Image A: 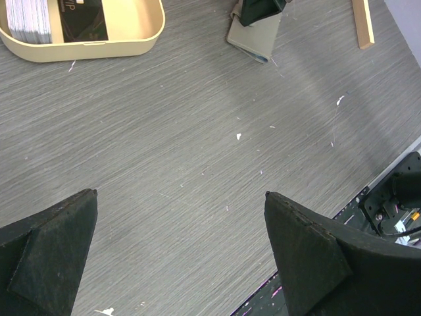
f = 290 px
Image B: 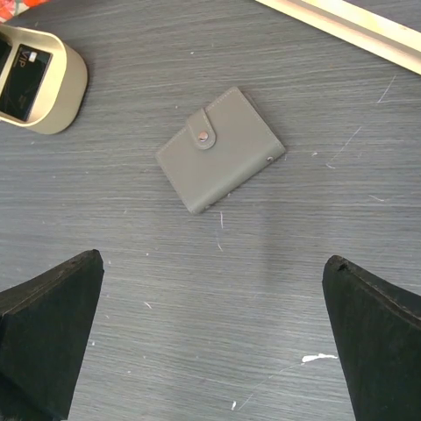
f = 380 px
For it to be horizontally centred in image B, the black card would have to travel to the right.
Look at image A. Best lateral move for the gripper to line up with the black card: left.
